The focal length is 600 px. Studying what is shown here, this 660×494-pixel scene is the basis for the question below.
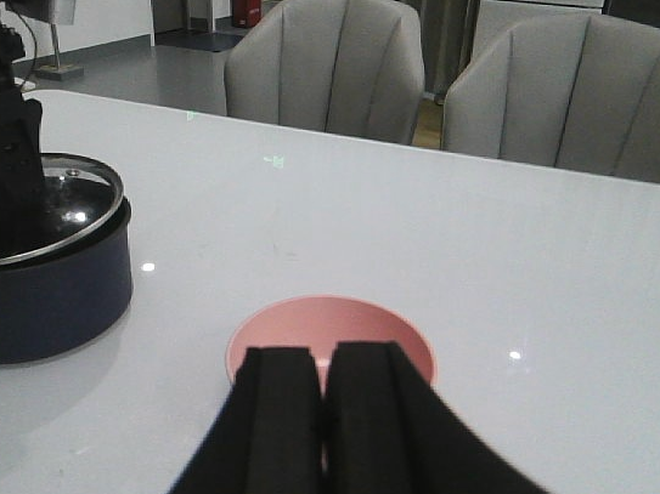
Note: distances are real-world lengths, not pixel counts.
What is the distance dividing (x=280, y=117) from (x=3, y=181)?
108.8cm

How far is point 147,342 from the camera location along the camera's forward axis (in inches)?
18.74

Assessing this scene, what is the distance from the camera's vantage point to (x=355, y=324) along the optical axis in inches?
16.94

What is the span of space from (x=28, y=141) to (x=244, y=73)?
1040 mm

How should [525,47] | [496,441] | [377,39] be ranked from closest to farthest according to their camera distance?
[496,441] < [525,47] < [377,39]

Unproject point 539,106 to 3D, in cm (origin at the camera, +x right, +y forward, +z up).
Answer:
(43.4, 125.8, 29.3)

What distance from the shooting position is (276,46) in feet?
4.604

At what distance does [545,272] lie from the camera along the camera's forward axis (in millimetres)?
611

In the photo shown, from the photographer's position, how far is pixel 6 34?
385mm

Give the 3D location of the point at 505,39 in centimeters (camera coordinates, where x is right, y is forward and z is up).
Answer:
(35.9, 123.8, 42.8)

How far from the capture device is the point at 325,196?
74.7 centimetres

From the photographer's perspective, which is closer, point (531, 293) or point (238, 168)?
point (531, 293)

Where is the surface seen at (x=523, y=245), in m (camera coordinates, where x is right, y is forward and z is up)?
(0.209, 0.659, 0.002)

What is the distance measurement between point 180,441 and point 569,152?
1102mm

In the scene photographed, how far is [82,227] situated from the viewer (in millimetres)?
439

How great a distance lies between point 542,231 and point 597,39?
72.3 cm

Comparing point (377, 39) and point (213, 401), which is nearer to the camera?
point (213, 401)

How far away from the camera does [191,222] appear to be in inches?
26.11

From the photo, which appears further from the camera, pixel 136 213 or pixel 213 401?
pixel 136 213

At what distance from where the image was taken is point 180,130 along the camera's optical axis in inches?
36.95

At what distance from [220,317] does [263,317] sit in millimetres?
100

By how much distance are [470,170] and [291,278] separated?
39.0cm

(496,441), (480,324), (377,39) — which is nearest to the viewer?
(496,441)
